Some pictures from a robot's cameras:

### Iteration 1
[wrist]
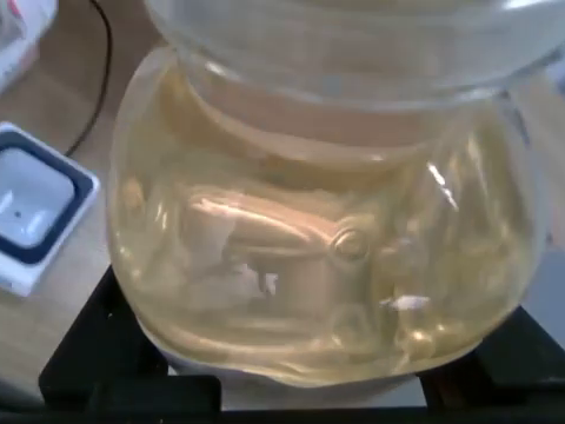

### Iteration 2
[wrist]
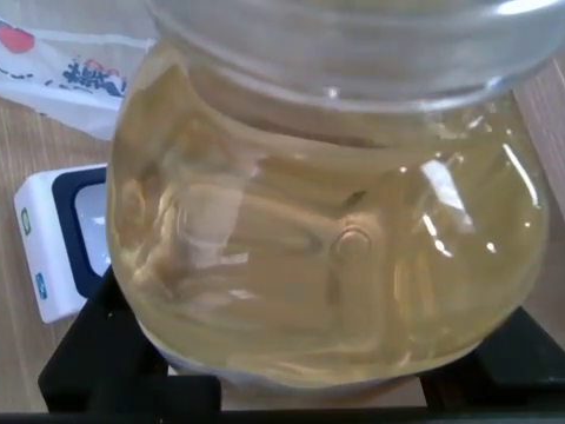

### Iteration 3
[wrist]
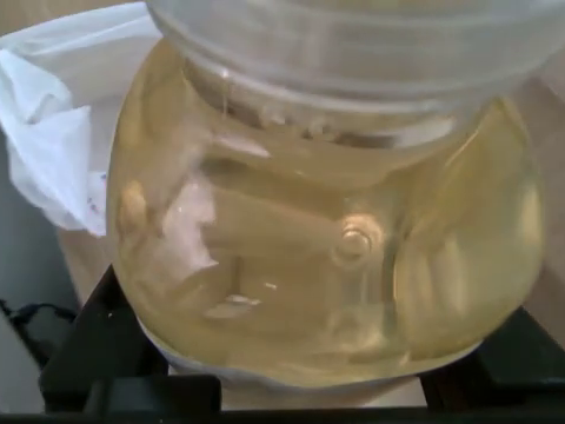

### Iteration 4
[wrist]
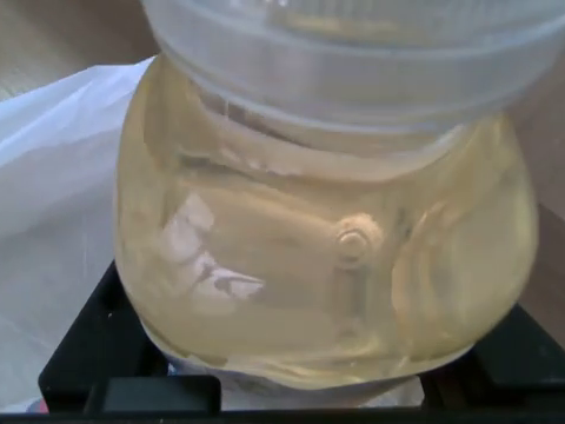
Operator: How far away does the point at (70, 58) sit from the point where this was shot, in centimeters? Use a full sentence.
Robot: The camera is separated from the point at (70, 58) by 35.6 centimetres.
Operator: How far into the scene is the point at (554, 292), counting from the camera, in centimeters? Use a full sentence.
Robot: The camera sees the point at (554, 292) at a depth of 34.6 centimetres.
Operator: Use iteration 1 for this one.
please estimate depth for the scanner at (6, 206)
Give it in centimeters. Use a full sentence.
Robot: Measured from the camera, the scanner at (6, 206) is 29.8 centimetres away.
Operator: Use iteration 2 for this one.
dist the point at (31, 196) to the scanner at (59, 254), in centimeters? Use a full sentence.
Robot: The scanner at (59, 254) lies at a distance from the point at (31, 196) of about 4.4 centimetres.
